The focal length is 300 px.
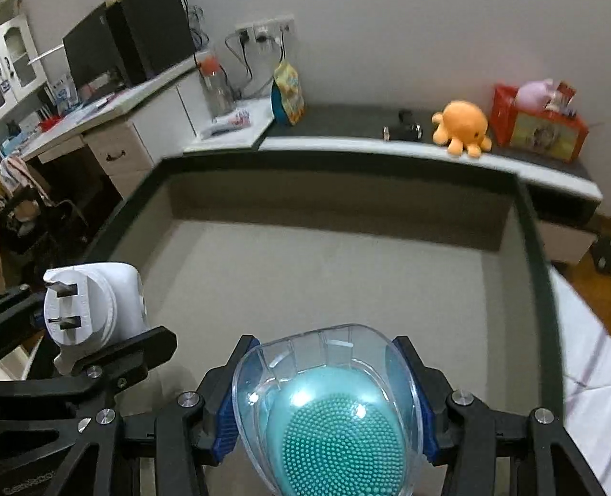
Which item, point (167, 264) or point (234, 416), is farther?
point (167, 264)

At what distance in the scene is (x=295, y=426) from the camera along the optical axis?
0.215ft

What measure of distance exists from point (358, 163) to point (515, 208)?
0.349 ft

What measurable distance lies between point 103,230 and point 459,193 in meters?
0.252

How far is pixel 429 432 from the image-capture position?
5.6 centimetres

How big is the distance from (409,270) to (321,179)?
0.085m

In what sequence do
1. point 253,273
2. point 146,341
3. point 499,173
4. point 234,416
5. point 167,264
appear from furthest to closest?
point 167,264
point 253,273
point 499,173
point 146,341
point 234,416

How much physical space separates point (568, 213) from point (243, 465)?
107.6cm

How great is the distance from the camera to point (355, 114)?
0.999 metres

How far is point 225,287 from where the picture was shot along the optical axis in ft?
0.635

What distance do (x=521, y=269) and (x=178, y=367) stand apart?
0.209 metres

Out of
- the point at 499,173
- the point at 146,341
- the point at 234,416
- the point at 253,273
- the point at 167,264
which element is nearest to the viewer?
the point at 234,416

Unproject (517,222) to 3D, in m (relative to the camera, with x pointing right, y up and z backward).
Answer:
(0.126, 0.018, -0.143)

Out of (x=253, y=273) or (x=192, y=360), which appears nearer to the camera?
(x=192, y=360)

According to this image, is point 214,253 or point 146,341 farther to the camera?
point 214,253

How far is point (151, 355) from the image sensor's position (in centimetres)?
10.9

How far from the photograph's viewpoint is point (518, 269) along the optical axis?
0.134 m

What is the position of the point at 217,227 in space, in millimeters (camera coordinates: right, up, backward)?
(-71, 17, -234)

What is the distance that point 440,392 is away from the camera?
2.50 inches

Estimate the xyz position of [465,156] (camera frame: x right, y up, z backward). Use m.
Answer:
(0.460, 0.275, -0.745)

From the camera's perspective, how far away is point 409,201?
18.8 cm

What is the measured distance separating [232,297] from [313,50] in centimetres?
107.8

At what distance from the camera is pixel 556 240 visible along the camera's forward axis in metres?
0.739
